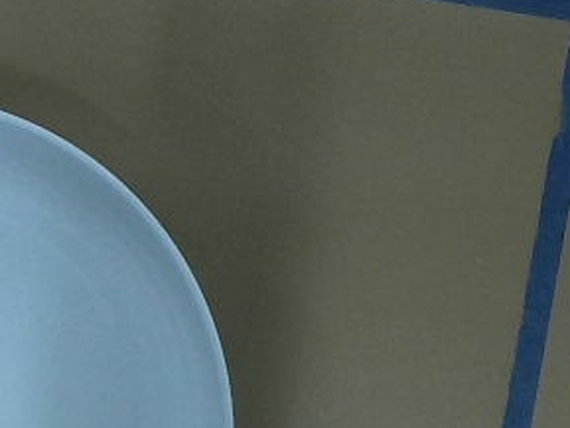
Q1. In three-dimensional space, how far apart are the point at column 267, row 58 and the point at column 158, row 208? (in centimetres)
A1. About 6.6cm.

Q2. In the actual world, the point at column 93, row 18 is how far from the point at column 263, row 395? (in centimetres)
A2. About 14.8cm.

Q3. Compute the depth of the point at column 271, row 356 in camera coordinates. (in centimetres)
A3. About 33.1cm.

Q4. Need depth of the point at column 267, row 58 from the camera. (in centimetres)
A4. About 32.1cm.

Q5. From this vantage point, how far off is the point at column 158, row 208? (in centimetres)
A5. About 32.9cm.

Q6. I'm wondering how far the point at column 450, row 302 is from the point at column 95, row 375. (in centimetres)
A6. About 12.8cm.

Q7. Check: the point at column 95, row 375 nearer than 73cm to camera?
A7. Yep.

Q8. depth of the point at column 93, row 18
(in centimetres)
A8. About 32.3cm.

